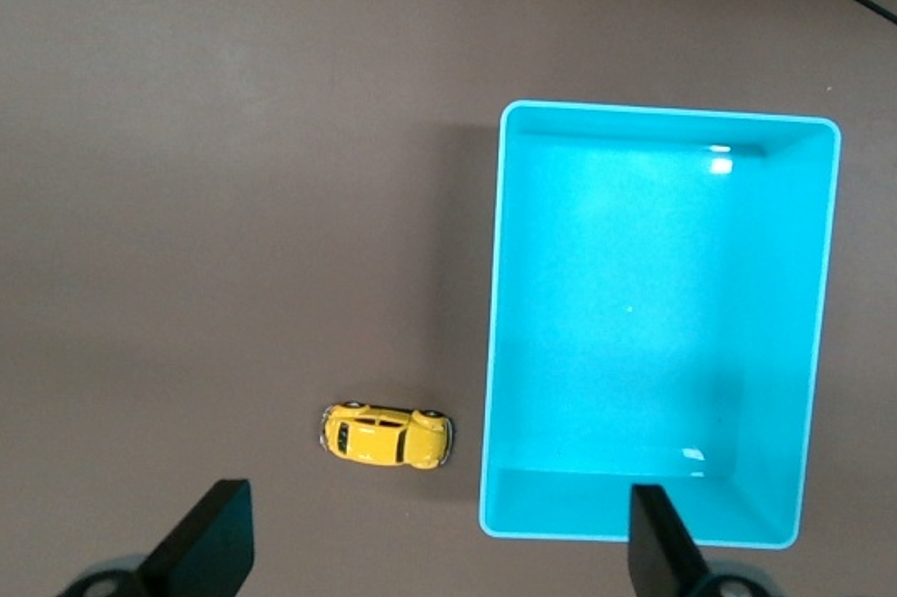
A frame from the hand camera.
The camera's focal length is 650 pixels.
Question: I'm trying to aim at the turquoise bin @ (661, 254) — tell me the sideways and up/down shift.
A: right: 16.4 centimeters, then up: 2.2 centimeters B: left: 16.4 centimeters, then up: 2.2 centimeters C: right: 16.4 centimeters, then down: 2.2 centimeters D: left: 16.4 centimeters, then down: 2.2 centimeters
Answer: A

Question: What's the left-right separation from the fingertips to the yellow beetle car @ (372, 436)?
A: right: 8.4 centimeters B: left: 8.4 centimeters
Answer: B

Question: What's the distance to the yellow beetle car @ (372, 436) from the camera position?
A: 79.1 centimeters B: 54.4 centimeters
Answer: B

Question: how far ahead along the gripper direction is the turquoise bin @ (661, 254)
A: 83.0 centimeters B: 40.1 centimeters
Answer: B

